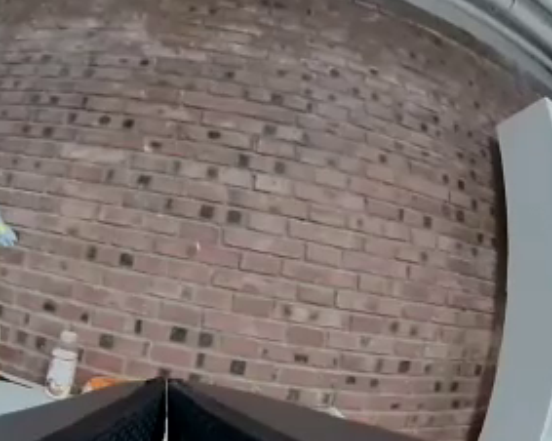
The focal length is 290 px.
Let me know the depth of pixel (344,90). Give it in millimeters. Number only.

1036

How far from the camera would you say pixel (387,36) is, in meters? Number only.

1.177

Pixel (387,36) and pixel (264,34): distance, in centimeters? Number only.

53.9

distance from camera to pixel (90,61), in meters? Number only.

0.797

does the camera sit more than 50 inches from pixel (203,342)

No.

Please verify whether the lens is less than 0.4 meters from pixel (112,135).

No.

